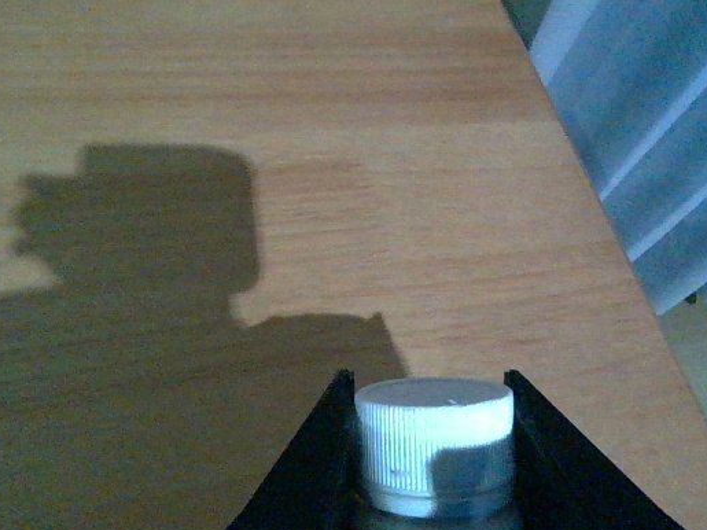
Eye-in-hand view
The distance from the camera to point column 111, row 334 is 15.4 cm.
The medicine bottle at pixel column 434, row 449 has a depth from the camera of 7.6 cm.
The Euclidean distance from point column 29, row 342 to the medicine bottle at pixel column 434, row 449 measures 12.2 cm.
Comparing how far point column 658, row 24 and point column 28, row 413 are from the camera, the nearer is point column 28, row 413.
Point column 191, row 150 appears at a camera distance of 18.8 cm.
The depth of point column 74, row 197 is 17.3 cm.
The image puts point column 128, row 254 at a depth of 16.6 cm.
The 3D distance between point column 28, row 413 and point column 111, row 334 comes to 2.7 cm.
